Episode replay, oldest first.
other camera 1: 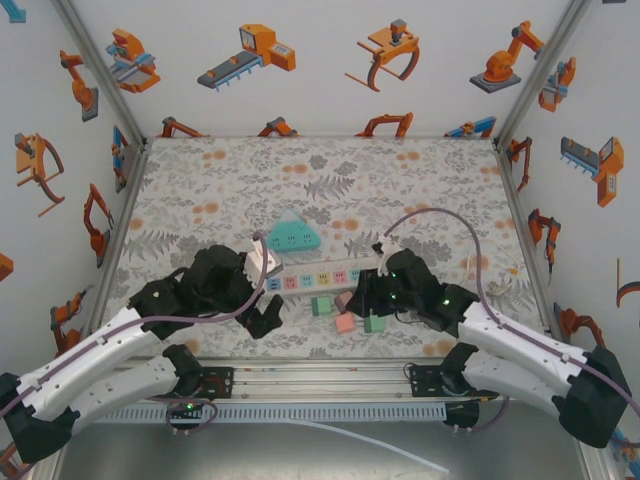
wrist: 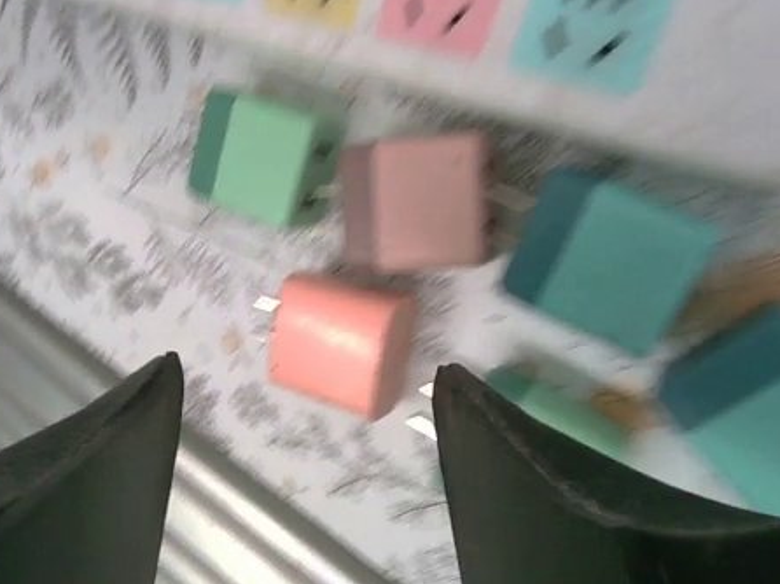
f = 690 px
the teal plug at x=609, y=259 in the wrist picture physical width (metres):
0.045
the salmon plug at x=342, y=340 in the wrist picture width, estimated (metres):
0.048
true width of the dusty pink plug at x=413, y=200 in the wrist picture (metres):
0.045
